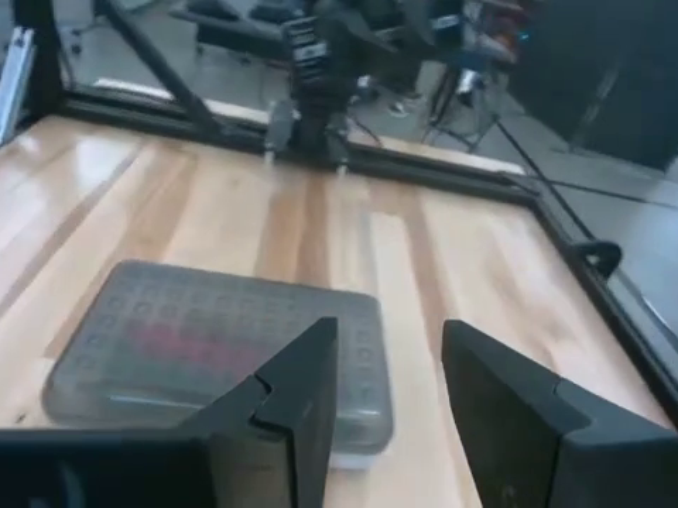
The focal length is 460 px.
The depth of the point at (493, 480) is 7.8 cm.
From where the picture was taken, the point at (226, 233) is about 50.7 cm away.
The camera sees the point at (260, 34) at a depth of 106.4 cm.
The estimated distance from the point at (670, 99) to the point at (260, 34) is 380.7 cm.
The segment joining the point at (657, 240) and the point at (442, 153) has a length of 286.7 cm.
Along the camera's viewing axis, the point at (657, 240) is 296.9 cm out.
